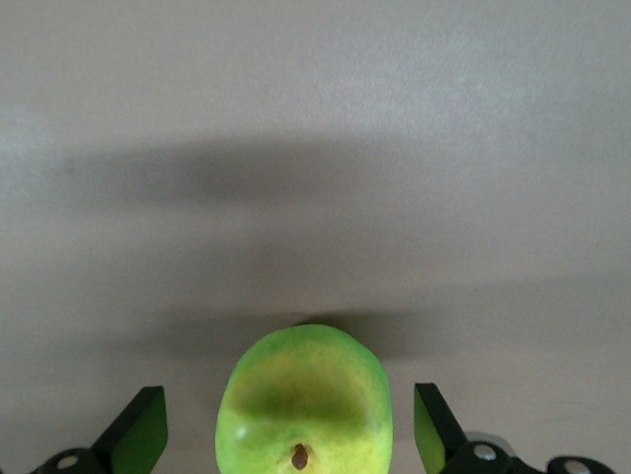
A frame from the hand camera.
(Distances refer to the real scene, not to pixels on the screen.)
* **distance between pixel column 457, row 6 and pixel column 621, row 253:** 138 millimeters
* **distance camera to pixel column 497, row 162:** 192 millimeters
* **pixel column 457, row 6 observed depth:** 178 millimeters
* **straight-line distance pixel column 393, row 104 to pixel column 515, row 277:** 102 millimeters
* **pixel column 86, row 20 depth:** 188 millimeters
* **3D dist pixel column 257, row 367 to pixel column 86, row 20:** 170 millimeters
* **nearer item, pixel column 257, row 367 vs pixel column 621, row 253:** pixel column 257, row 367
